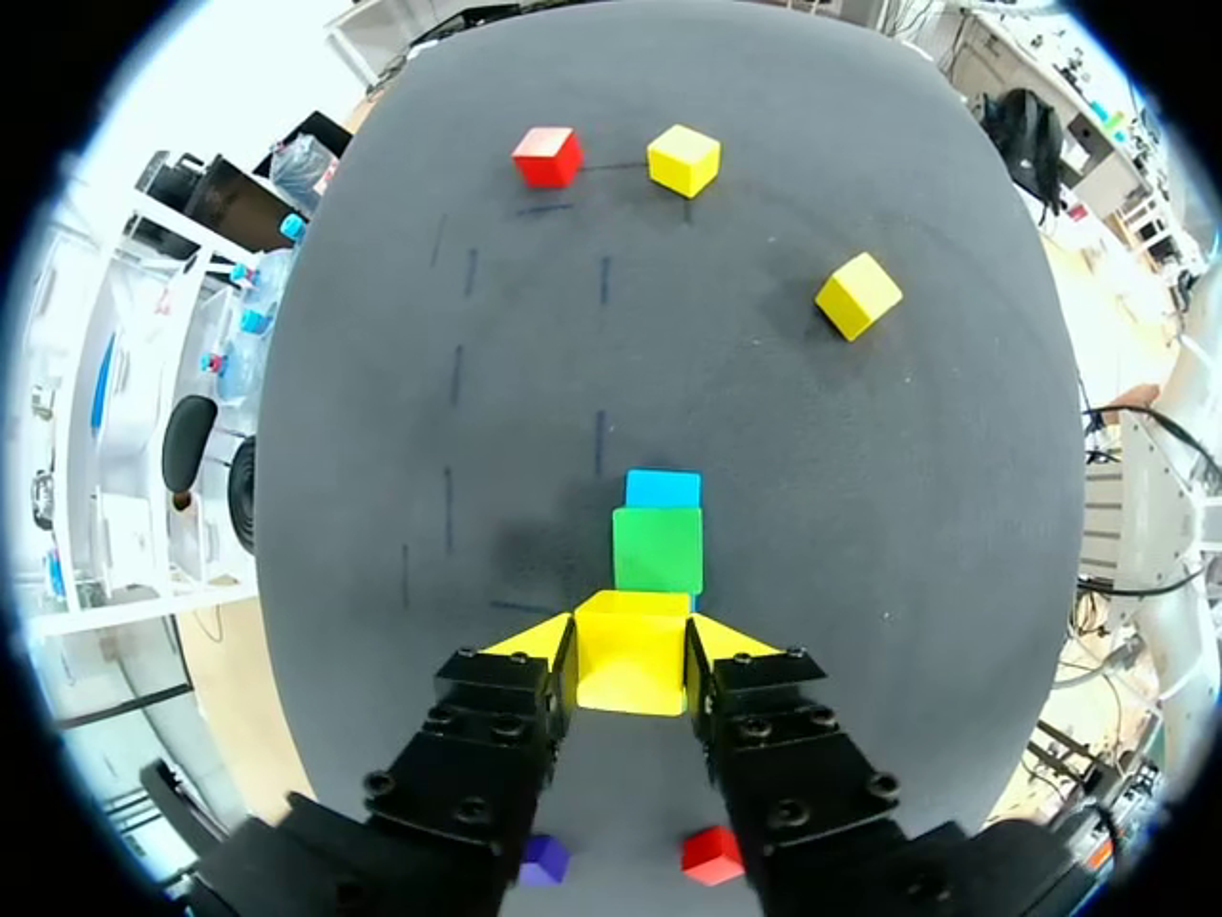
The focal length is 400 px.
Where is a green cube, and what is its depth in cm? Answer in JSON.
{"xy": [657, 553], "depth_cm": 13.2}
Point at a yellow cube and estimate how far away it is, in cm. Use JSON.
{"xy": [634, 656], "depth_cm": 9.7}
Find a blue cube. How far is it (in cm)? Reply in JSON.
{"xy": [661, 490], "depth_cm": 16.2}
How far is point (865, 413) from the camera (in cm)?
18.3
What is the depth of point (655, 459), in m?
0.193
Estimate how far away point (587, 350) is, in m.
0.199
